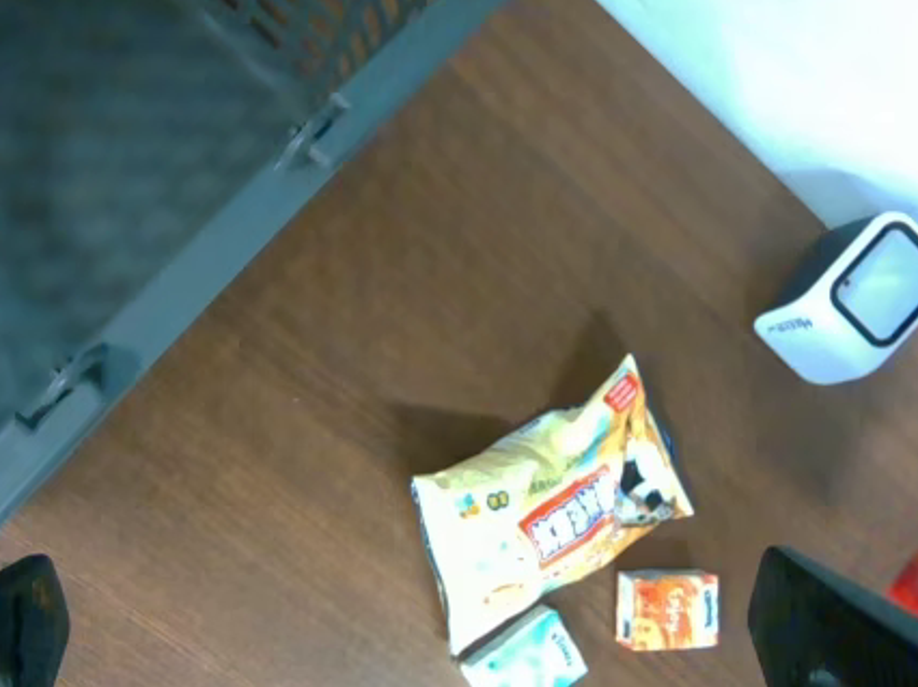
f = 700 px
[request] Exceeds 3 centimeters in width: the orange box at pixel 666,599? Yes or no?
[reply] yes
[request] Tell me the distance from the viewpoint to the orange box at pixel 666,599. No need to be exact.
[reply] 52 centimeters
